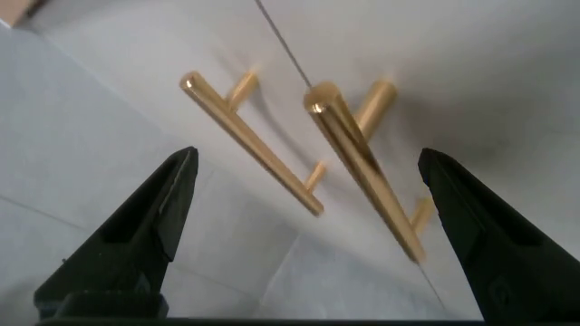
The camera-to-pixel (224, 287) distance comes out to 0.758 metres.
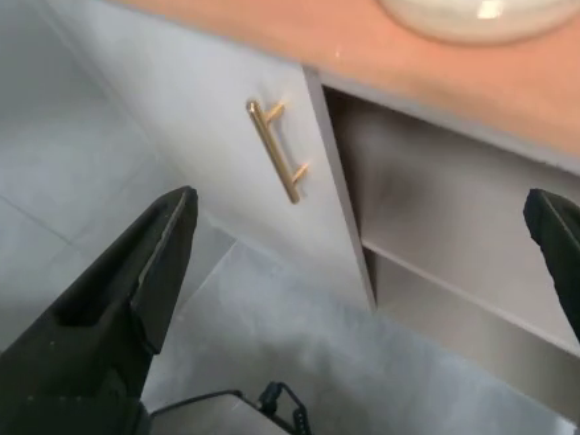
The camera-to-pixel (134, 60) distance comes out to 0.526 metres.
